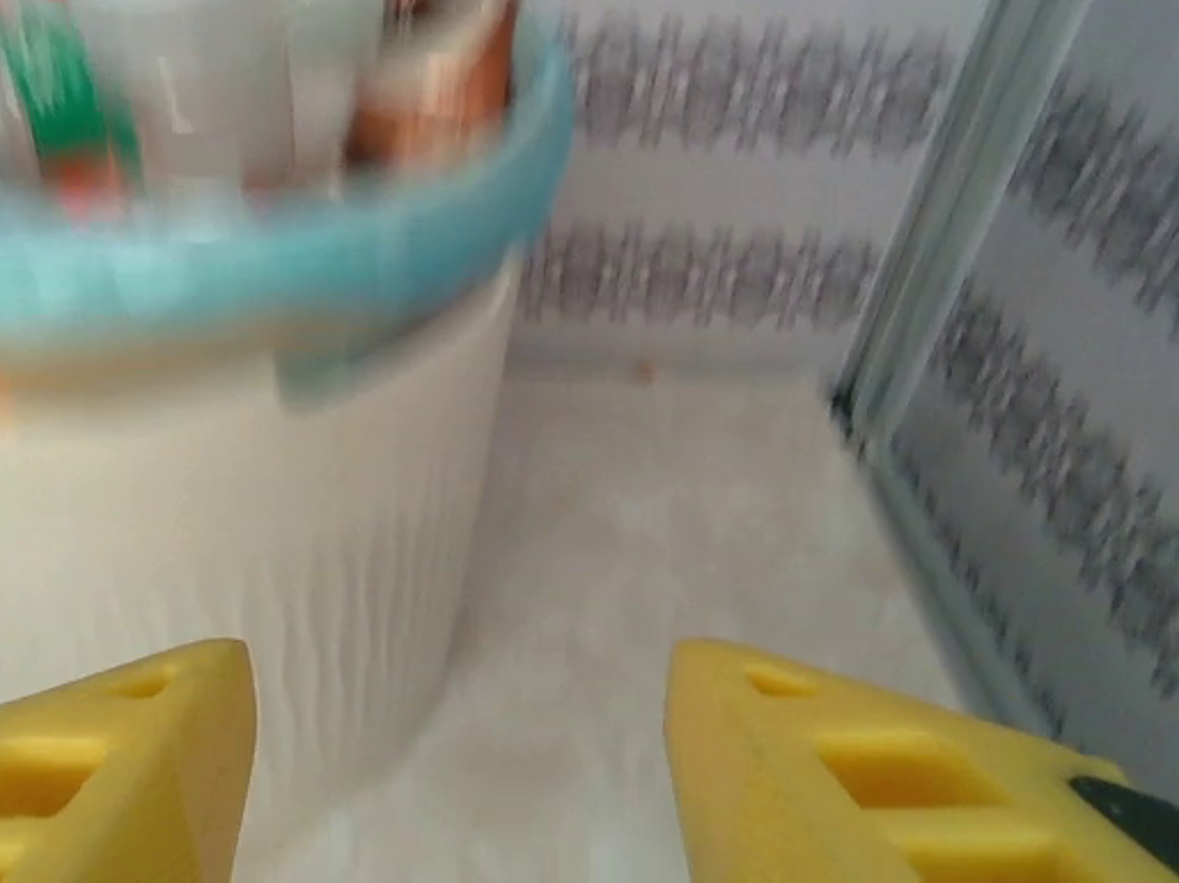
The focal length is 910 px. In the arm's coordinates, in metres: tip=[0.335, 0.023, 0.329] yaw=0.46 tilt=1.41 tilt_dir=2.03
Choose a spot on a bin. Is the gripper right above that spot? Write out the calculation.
Bin: at (182, 471)
Where the gripper would land: below the picture
Gap right in the picture ~ -0.063 m
Gap up in the picture ~ 0.104 m
Picture right, in the arm's axes = (cos(yaw), sin(yaw)) = (cos(0.46), sin(0.46)) = (0.896, 0.444)
Picture up, in the arm's axes = (-sin(yaw), cos(yaw)) = (-0.444, 0.896)
Move = gap right * picture right + gap up * picture up = -0.063 * (0.896, 0.444) + 0.104 * (-0.444, 0.896) = (-0.103, 0.065) m
Target = tip + move = (0.335, 0.023) + (-0.103, 0.065) = (0.232, 0.088) m
Distance to move = sqrt((-0.103)**2 + 0.065**2) = 0.122 m
Lined up (within 0.02 m)? 0.122 >= 0.02, so no
